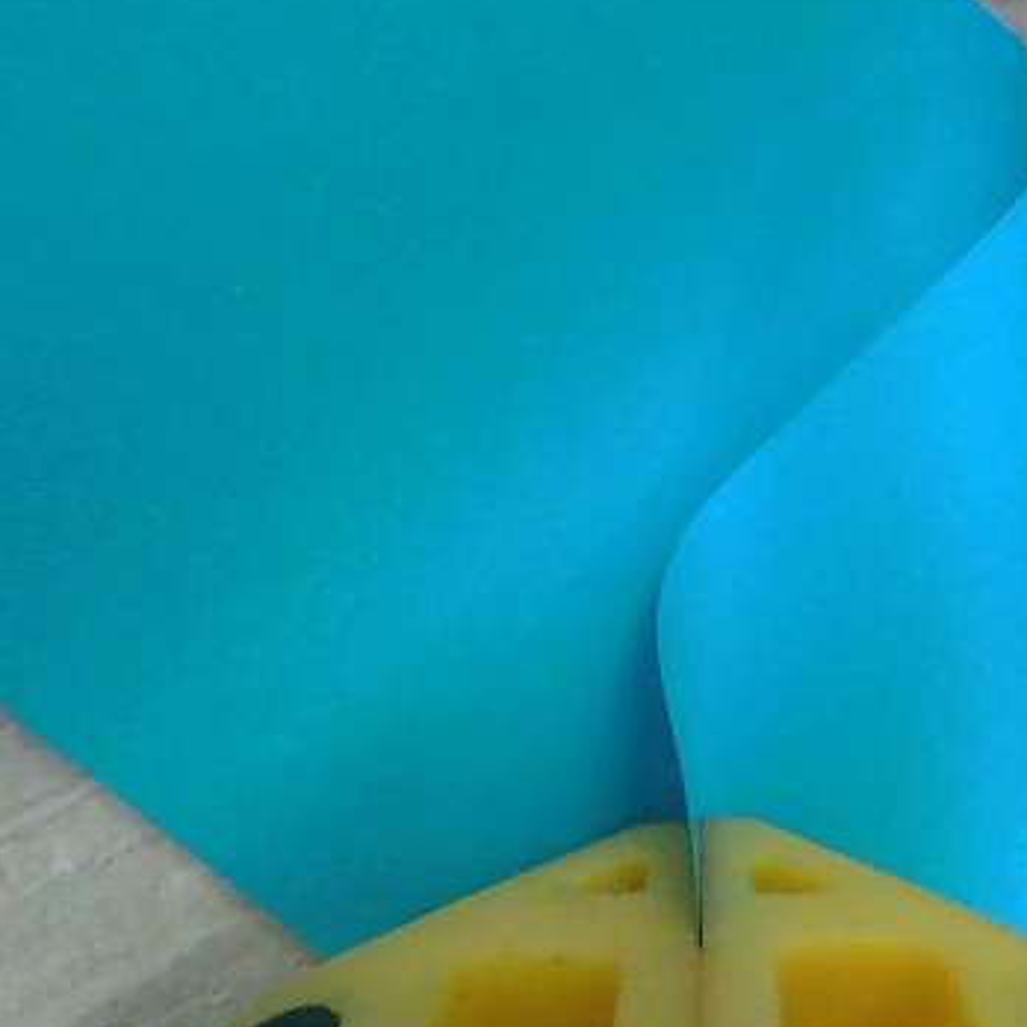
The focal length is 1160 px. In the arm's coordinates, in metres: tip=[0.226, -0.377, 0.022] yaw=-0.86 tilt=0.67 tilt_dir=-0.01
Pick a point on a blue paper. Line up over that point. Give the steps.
Blue paper: at (302, 187)
Spot straight below the gripper: (662, 870)
Gap right in the image ≈ -0.030 m
Gap up in the image ≈ 0.055 m
Image right, in the arm's axes = (cos(yaw), sin(yaw)) = (cos(-0.86), sin(-0.86)) = (0.652, -0.758)
Image up, in the arm's axes = (-sin(yaw), cos(yaw)) = (0.758, 0.652)
Move = gap right * image right + gap up * image up = -0.030 * (0.652, -0.758) + 0.055 * (0.758, 0.652) = (0.022, 0.059) m
Target = tip + move = (0.226, -0.377) + (0.022, 0.059) = (0.248, -0.318) m
Length of the move = sqrt(0.022^2 + 0.059^2) = 0.063 m
Already lined up (within 0.02 m)? 0.063 >= 0.02, so no
